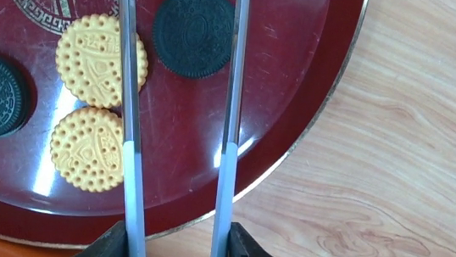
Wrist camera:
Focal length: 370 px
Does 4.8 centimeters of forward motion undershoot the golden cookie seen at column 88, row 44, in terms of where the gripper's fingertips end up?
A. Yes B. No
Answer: A. Yes
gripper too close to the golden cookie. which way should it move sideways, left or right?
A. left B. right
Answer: B. right
